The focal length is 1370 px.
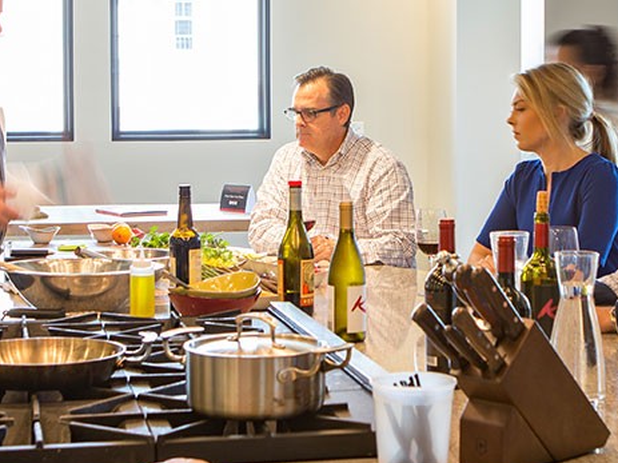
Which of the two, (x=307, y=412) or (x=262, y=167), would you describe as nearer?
(x=307, y=412)

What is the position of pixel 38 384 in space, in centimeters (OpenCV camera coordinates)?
(-35, 20, 182)

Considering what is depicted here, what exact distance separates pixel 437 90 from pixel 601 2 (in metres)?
2.25

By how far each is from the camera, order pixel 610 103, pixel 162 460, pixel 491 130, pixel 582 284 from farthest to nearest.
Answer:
pixel 491 130 > pixel 610 103 > pixel 582 284 > pixel 162 460

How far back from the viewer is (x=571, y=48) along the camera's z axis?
4.96 m

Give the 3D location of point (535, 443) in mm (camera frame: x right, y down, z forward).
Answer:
(257, 241, 1541)

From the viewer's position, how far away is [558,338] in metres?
1.86

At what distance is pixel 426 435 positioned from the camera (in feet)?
4.76

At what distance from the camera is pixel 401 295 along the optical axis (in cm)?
314

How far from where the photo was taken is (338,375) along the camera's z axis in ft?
6.42

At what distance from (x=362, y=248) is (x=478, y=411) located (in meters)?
2.56

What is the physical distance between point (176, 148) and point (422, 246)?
4016 mm

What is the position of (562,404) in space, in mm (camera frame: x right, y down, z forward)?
(291, 199, 1559)

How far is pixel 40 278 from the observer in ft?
8.58

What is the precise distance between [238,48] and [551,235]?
549 centimetres

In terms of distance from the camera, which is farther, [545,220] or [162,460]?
[545,220]

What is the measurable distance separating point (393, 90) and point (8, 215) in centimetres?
476

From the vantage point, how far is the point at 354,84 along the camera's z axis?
7748mm

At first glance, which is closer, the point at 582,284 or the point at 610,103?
the point at 582,284

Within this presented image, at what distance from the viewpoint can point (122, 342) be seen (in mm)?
2228

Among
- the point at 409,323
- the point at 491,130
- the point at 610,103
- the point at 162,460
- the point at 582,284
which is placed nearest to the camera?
the point at 162,460

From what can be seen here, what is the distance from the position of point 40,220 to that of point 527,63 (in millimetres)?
2463

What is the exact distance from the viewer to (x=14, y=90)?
765cm
